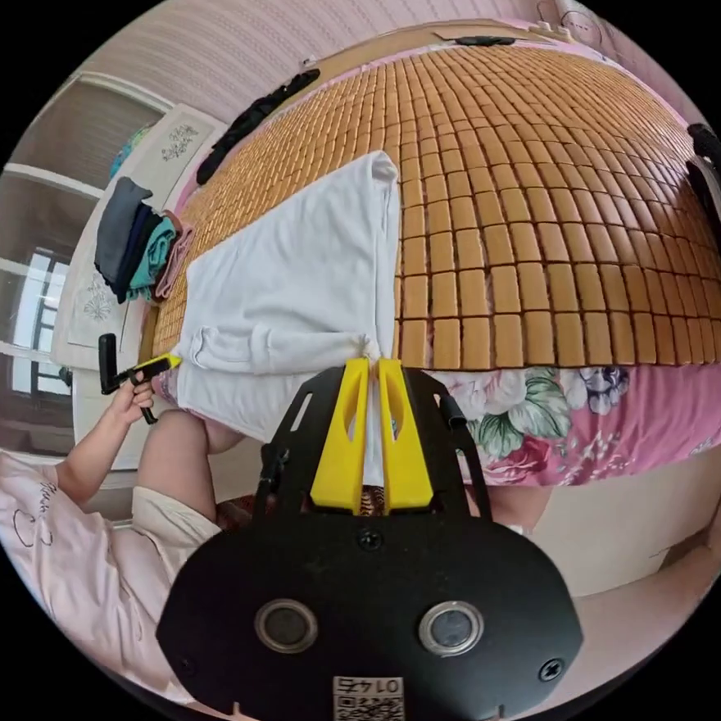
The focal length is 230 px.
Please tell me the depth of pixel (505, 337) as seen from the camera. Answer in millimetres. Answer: ~154mm
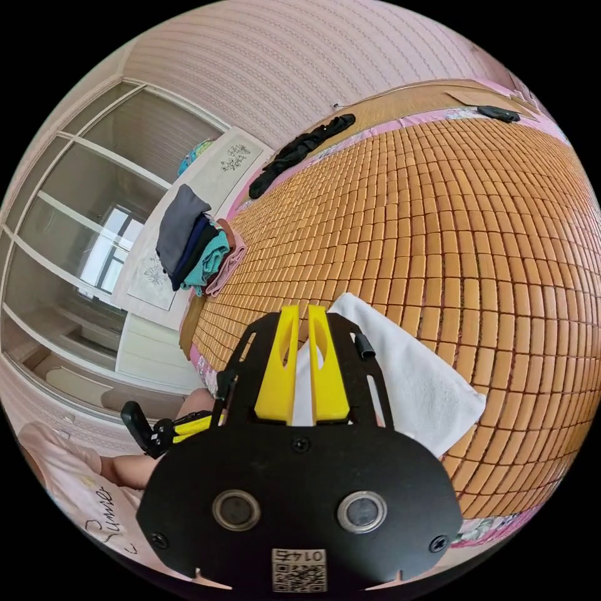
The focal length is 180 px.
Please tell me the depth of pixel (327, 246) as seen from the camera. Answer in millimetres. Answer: ~352mm
